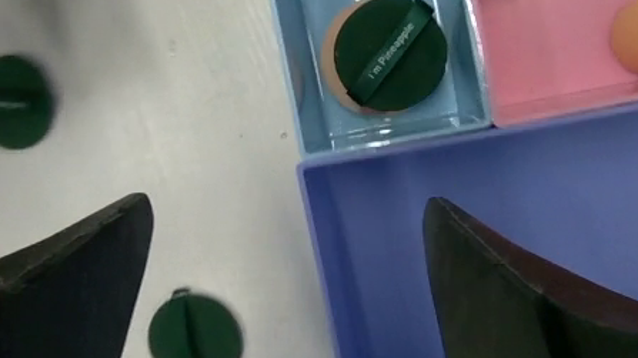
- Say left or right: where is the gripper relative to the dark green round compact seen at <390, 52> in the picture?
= left
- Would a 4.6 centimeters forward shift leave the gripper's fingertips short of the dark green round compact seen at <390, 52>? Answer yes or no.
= Yes
